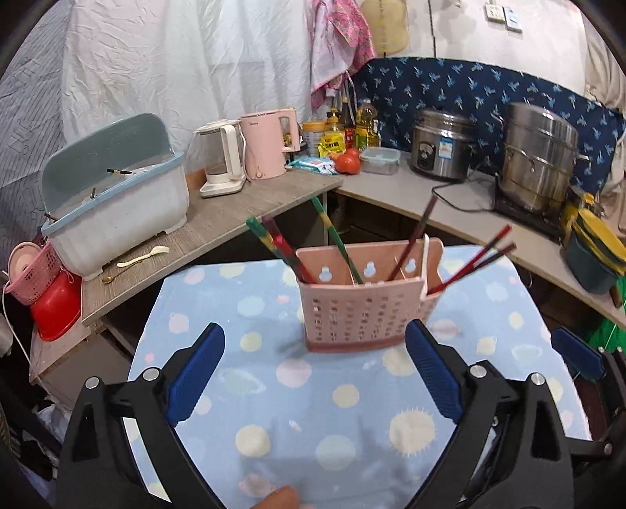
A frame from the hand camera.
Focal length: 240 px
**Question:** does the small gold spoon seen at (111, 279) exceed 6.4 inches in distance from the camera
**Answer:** Yes

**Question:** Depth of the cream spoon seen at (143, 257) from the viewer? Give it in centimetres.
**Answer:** It's about 44.8 centimetres away.

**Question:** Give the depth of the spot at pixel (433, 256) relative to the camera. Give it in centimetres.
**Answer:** The depth is 29.4 centimetres.

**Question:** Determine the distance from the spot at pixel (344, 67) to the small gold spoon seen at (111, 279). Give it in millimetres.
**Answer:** They're about 1277 millimetres apart.

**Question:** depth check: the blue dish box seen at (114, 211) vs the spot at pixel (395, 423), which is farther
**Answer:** The blue dish box seen at (114, 211), by depth.

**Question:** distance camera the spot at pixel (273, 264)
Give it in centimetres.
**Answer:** About 48.3 centimetres.

